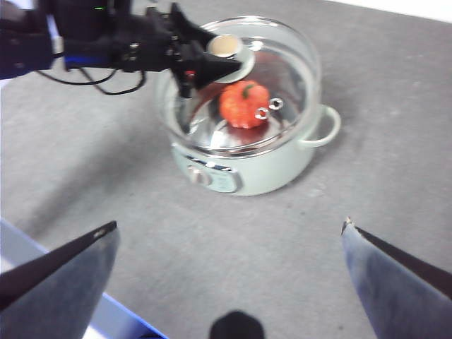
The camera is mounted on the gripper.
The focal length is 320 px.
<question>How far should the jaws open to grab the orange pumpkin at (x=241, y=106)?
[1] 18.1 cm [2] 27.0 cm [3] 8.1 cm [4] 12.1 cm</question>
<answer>3</answer>
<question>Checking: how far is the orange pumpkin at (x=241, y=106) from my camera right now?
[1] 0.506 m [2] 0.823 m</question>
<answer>1</answer>
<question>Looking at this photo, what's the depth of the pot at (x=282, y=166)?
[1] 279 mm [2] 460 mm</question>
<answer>2</answer>
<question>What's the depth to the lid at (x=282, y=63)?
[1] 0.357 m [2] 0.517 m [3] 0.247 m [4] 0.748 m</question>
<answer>2</answer>
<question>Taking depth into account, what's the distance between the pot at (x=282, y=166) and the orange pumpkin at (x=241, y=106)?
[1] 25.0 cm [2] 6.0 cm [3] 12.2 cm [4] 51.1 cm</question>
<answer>3</answer>
